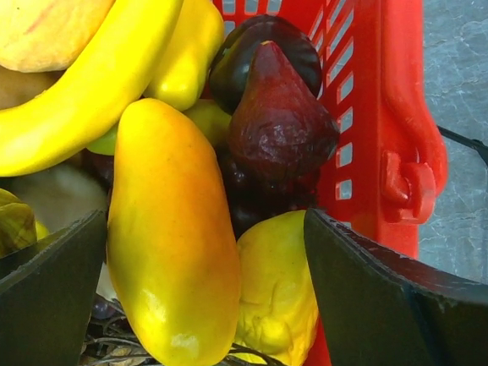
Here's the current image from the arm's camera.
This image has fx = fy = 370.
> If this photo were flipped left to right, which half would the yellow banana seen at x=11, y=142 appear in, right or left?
right
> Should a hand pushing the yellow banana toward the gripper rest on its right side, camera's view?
no
